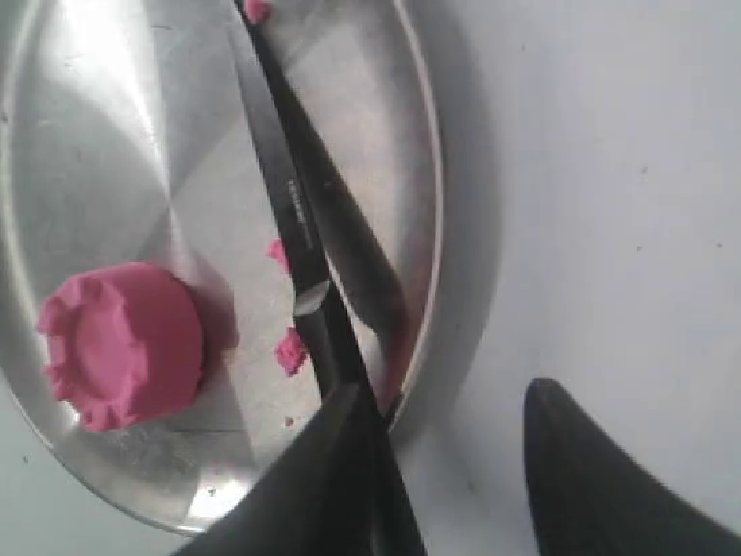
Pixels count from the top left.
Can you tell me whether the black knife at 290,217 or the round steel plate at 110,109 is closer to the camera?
The black knife sits closer.

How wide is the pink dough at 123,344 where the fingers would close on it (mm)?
63 millimeters or so.

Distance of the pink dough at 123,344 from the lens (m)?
0.252 meters from the camera.

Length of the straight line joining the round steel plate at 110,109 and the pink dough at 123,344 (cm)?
I get 10.3 centimeters.

